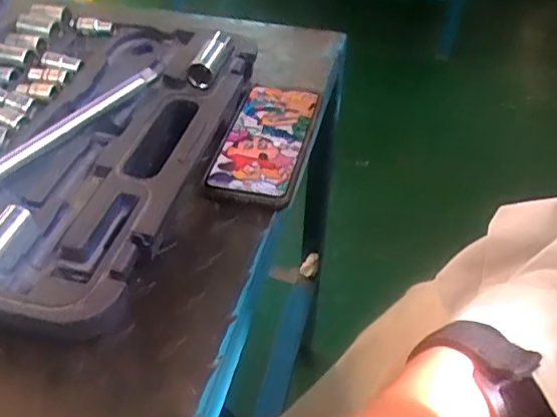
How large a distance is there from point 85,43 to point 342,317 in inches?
32.08

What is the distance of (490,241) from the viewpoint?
31.5 cm

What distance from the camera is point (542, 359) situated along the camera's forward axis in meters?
0.244

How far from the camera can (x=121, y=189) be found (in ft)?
1.393

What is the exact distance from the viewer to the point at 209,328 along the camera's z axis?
0.399 m

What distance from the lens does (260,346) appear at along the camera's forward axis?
89.2 cm

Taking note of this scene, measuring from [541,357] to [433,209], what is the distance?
1.469 metres

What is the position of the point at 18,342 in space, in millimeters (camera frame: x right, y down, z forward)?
(-172, 89, 382)

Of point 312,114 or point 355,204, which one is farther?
point 355,204

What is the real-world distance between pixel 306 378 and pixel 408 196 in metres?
0.691

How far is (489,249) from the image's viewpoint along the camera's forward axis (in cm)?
31.5

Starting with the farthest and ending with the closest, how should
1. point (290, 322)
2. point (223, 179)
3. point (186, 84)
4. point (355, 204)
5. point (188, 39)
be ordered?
point (355, 204) > point (290, 322) > point (188, 39) > point (186, 84) > point (223, 179)

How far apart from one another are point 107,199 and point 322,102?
0.770 ft

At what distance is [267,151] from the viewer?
1.650 ft

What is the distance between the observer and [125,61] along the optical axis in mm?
569

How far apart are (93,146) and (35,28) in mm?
189

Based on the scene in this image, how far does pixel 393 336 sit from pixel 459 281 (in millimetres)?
77

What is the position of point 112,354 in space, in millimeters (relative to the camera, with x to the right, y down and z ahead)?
(-109, 96, 378)

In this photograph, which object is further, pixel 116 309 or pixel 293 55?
pixel 293 55

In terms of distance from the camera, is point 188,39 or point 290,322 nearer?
point 188,39

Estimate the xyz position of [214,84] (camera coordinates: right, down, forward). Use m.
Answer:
(-0.059, -0.114, 0.529)

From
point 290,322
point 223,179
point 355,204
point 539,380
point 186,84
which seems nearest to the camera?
point 539,380

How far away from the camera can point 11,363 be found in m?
0.372
